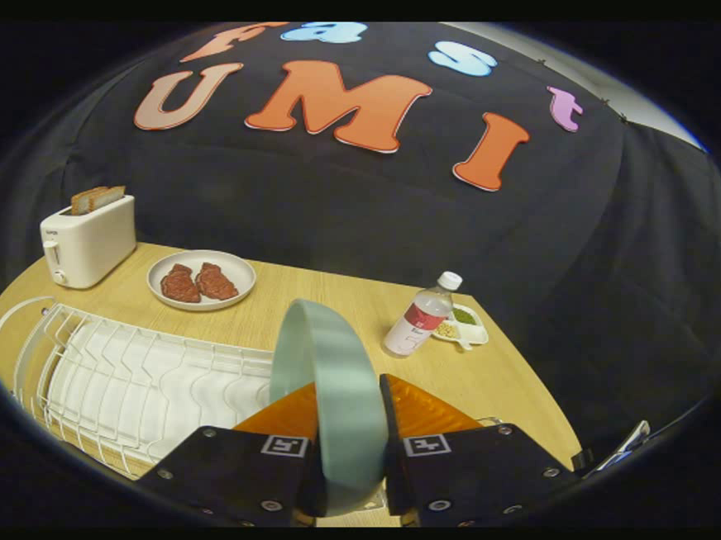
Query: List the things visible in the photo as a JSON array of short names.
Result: ["toaster", "bread slices", "plate with two brown pieces of food", "dish rack", "pale green dish", "bottle", "small white divided dish", "wooden table", "black curtain", "colourful letters", "gripper"]
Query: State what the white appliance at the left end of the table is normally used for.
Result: It is a toaster, used for browning slices of bread.
Query: Guess how far the bottle at pixel (422, 316) is from the lens. Report lengths in millimeters.
Result: 370 millimetres
Query: How far away from the viewer does the white dish rack at pixel (145, 381) sit in millimeters?
Result: 227 millimetres
Query: How far off is the pale green plate at pixel (330, 390) from whoever took this picture in millimeters?
Result: 86 millimetres
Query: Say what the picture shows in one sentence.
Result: A gripper holds a pale green dish over a wooden table set with kitchen items, in front of a black curtain decorated with colourful letters.
